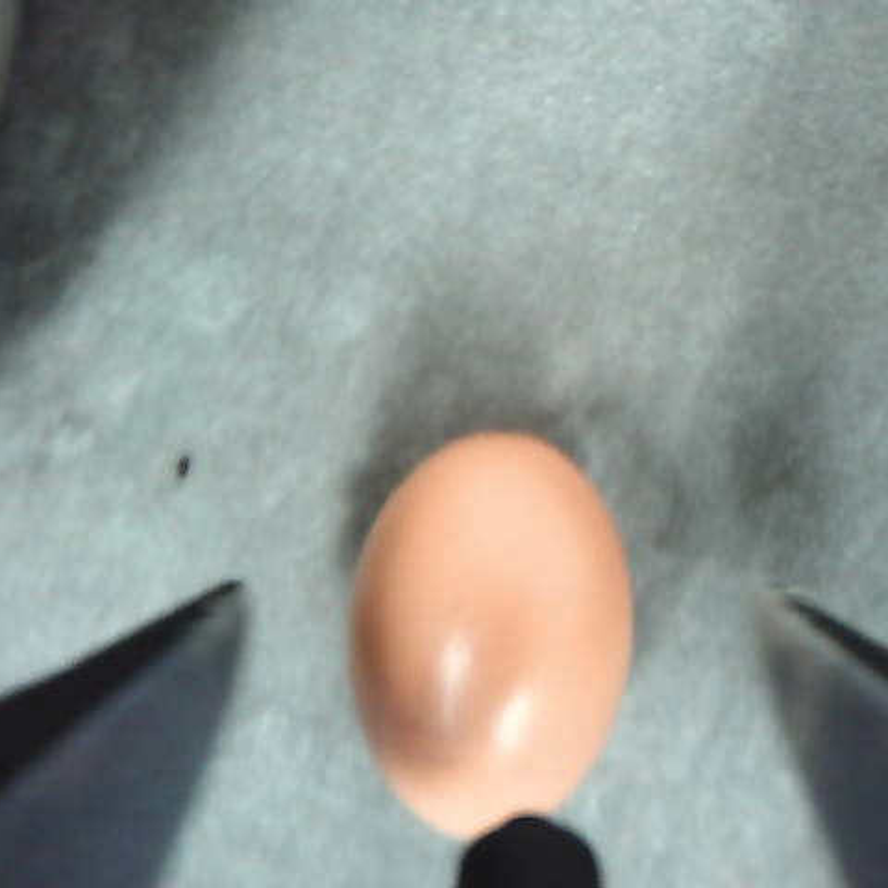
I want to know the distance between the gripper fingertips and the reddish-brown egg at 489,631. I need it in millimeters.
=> 11 millimeters
